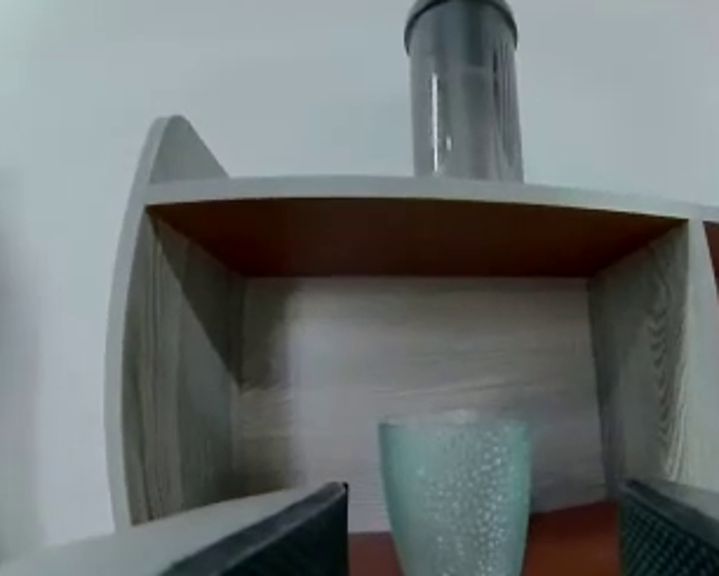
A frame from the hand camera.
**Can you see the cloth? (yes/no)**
No

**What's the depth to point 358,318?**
Approx. 283 millimeters

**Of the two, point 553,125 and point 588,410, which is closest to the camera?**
Point 588,410

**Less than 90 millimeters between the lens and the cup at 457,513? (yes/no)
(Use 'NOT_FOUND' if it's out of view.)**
No

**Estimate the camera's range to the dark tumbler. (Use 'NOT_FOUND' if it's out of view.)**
Approx. 205 millimeters

